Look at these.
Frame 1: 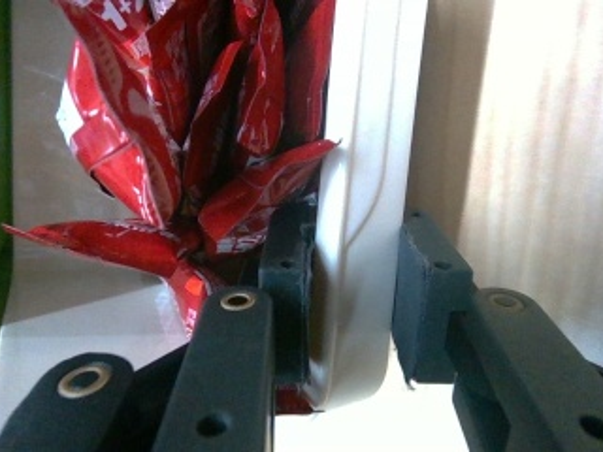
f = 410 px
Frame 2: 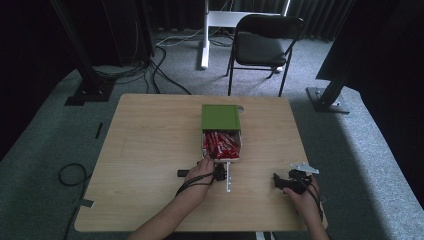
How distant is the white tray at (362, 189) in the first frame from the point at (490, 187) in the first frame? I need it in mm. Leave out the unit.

52

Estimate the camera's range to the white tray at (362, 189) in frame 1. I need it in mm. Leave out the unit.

86

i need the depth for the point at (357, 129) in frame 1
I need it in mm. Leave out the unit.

84

